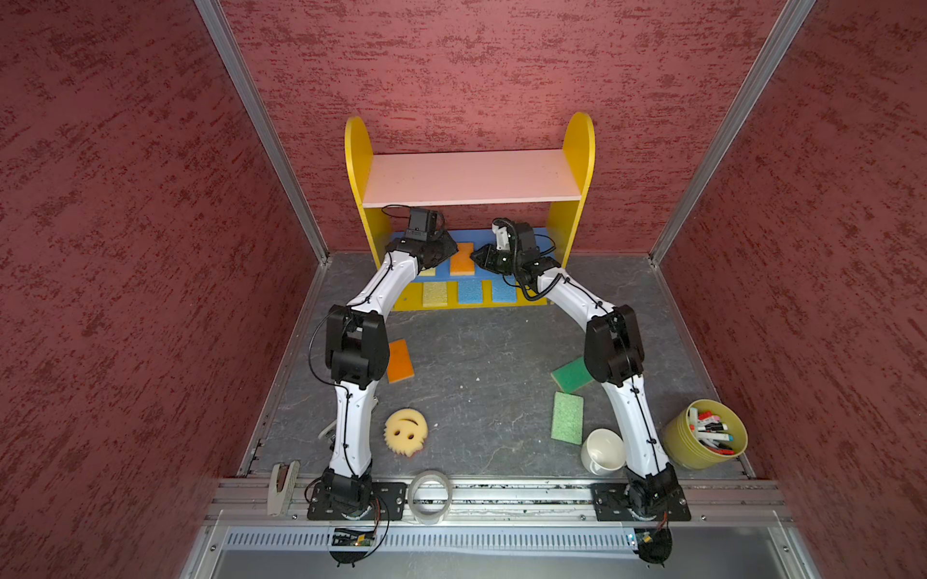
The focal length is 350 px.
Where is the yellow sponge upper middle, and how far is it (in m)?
(434, 294), 1.102 m
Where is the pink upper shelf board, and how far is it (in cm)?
(489, 177), 83.2 cm
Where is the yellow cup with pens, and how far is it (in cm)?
(707, 434), 76.7 cm
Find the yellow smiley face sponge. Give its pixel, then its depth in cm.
(408, 425), 82.7 cm
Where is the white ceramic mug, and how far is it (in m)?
(603, 450), 0.819 m
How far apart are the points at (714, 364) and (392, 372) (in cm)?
89.9
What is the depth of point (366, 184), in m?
0.81
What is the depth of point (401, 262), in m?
0.69
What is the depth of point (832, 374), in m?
0.66
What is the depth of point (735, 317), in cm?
90.8
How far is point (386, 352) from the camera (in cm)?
62.2
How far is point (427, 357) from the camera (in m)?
0.98
